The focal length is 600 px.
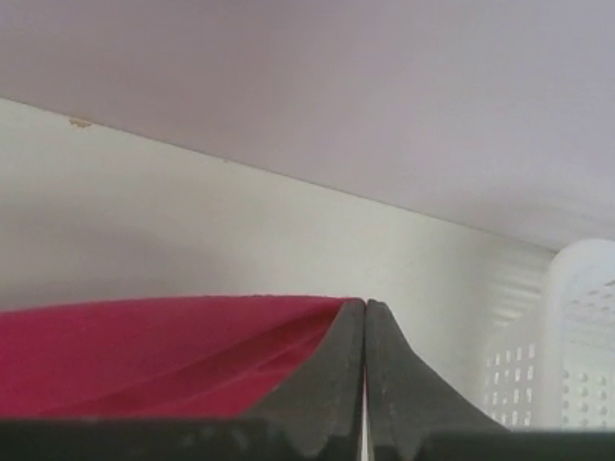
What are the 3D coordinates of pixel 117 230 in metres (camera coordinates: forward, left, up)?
(0.308, 0.094, 0.000)

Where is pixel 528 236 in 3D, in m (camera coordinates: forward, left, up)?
(0.369, -0.141, -0.004)

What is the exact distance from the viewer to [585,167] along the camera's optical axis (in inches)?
11.09

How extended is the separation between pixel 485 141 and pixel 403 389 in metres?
0.209

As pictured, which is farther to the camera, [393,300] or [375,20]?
[393,300]

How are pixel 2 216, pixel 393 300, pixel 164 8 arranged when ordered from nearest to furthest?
pixel 164 8 < pixel 2 216 < pixel 393 300

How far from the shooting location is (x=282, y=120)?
28.8 centimetres

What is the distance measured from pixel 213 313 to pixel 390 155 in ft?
0.383

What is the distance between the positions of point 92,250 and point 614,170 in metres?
0.259

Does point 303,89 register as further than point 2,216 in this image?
No

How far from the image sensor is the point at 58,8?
0.779 ft

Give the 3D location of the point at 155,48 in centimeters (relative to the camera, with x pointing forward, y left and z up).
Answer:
(25.1, 6.1, 7.4)

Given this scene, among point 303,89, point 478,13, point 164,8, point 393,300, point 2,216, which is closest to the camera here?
point 478,13

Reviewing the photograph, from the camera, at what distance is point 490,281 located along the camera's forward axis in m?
0.366

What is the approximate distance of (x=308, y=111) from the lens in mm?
277

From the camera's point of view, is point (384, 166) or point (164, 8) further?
point (384, 166)

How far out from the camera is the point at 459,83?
23.8cm

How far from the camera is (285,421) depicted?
7.9 cm

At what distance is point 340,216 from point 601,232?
0.161 m

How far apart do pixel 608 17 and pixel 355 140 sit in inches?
5.13

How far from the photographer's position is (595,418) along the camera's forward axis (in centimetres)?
36.7

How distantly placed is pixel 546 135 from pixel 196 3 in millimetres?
157

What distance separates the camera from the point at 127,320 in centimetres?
27.3
